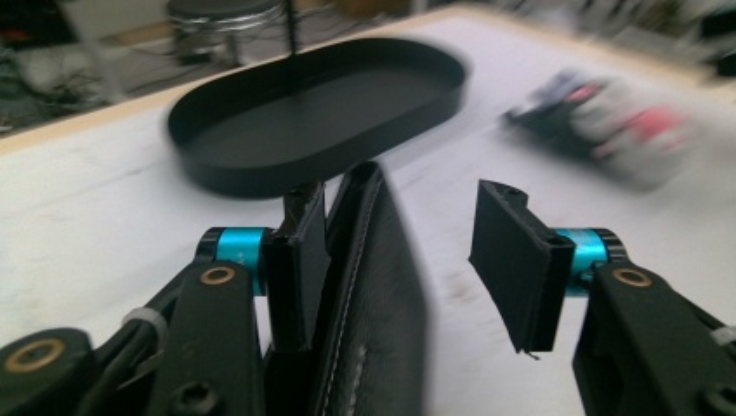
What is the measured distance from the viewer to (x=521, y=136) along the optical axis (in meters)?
0.344

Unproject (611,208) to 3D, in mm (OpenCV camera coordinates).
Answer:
(179, 2, 272)

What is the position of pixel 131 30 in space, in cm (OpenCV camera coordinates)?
(-94.4, -70.9, 149.5)

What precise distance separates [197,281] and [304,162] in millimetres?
199

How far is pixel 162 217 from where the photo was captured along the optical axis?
10.18 inches

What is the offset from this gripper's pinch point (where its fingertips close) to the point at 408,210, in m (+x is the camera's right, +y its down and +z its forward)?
(0.019, -0.004, 0.155)

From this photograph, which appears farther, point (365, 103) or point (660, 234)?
point (365, 103)

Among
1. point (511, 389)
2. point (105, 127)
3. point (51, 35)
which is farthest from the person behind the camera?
point (51, 35)

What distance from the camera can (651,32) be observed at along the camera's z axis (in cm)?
240.4

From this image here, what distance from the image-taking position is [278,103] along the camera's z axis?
37.4 centimetres

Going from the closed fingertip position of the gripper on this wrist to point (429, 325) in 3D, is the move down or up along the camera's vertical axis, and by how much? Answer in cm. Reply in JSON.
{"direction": "down", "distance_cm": 5.7}

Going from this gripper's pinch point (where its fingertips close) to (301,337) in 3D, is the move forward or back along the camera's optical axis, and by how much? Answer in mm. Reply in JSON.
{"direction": "back", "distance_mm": 26}

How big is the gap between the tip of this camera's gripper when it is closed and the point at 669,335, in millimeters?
68

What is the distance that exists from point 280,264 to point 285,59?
0.339 metres

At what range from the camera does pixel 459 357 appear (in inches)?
7.41

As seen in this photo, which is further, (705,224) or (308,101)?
(308,101)

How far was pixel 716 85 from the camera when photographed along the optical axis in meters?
0.437

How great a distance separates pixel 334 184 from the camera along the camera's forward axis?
0.285 metres

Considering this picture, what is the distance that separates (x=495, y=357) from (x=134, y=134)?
13.43 inches

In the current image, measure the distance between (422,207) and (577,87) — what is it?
17.1cm

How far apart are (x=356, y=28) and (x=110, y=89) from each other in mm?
1443

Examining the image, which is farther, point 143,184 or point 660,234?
point 143,184

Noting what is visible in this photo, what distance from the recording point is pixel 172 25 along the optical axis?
39.14 inches

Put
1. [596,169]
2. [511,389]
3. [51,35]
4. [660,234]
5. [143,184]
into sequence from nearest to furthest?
[511,389] → [660,234] → [143,184] → [596,169] → [51,35]

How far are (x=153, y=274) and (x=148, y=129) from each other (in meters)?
0.178

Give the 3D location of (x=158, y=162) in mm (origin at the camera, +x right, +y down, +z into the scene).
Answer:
(-169, -36, 305)

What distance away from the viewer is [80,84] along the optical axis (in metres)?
1.622
